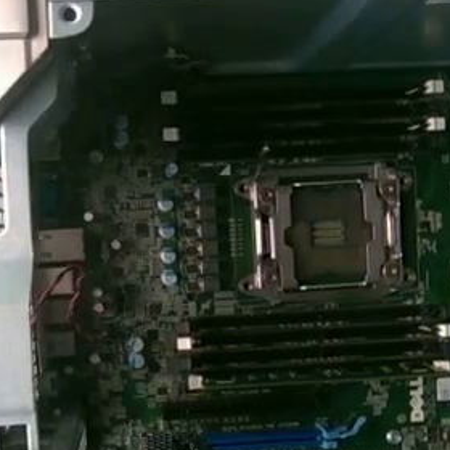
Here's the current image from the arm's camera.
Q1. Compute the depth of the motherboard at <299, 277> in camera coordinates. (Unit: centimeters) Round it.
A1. Approx. 36 centimeters.

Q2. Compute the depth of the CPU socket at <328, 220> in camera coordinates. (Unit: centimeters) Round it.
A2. Approx. 36 centimeters.

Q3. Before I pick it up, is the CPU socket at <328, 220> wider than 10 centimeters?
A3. No.

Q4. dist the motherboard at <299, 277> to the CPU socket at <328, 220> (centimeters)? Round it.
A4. Approx. 4 centimeters.

